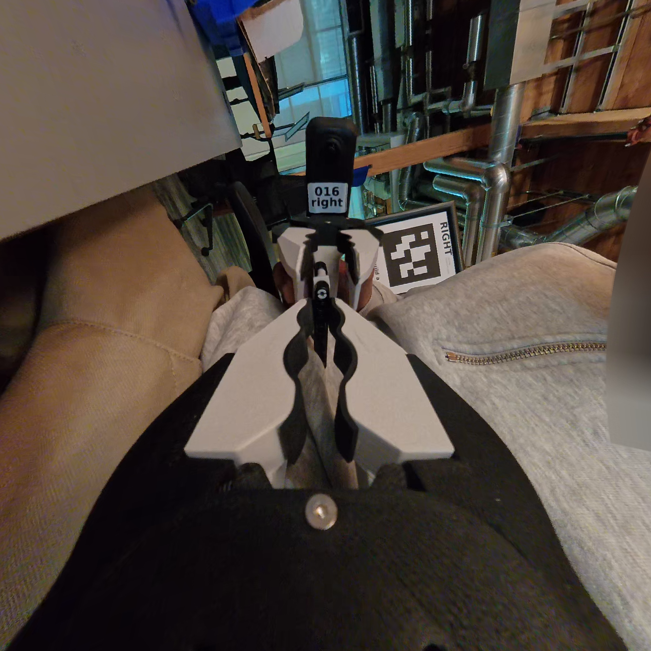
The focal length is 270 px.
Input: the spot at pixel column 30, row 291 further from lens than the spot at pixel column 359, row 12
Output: no
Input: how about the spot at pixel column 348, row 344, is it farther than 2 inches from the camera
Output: yes
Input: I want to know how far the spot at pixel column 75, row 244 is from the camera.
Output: 4.6 inches
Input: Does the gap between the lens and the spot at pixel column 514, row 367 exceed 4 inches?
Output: yes
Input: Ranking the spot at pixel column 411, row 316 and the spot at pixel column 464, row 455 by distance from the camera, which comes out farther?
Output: the spot at pixel column 411, row 316
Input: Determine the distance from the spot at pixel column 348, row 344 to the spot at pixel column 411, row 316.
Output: 5.7 inches
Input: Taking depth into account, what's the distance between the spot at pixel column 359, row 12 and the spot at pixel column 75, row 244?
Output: 249.1 inches
